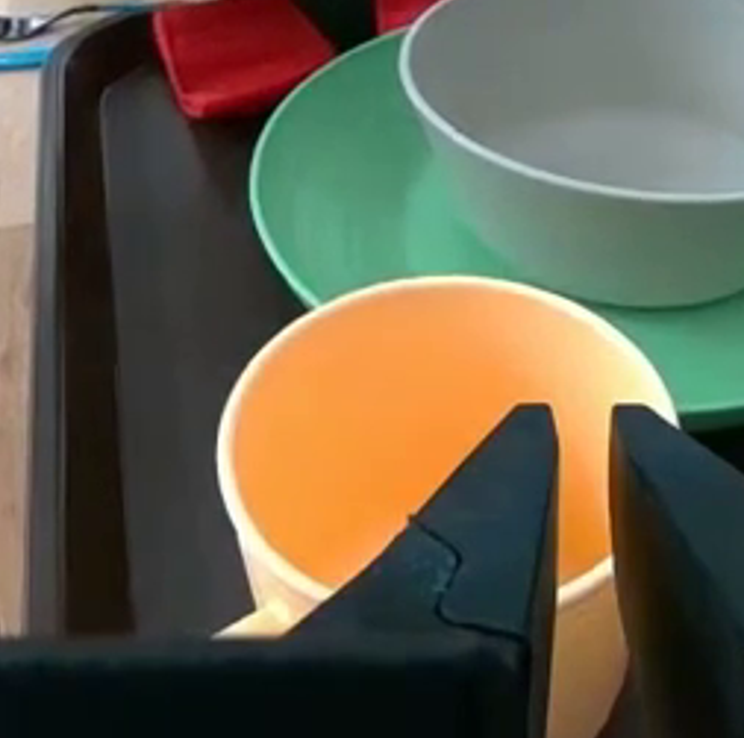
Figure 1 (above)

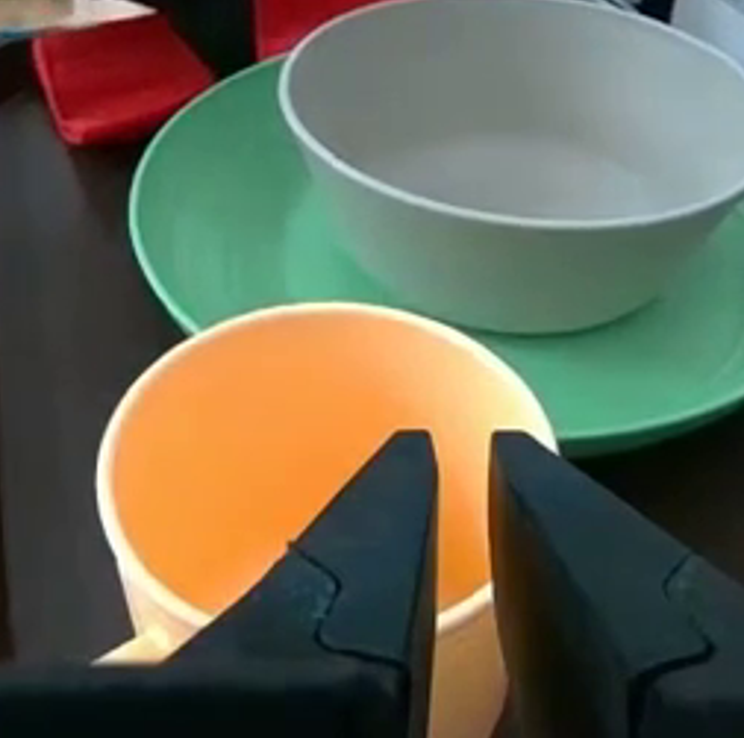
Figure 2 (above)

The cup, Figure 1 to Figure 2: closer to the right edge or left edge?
left edge
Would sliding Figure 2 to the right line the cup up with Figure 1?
yes
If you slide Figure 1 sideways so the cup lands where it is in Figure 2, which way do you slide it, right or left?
left
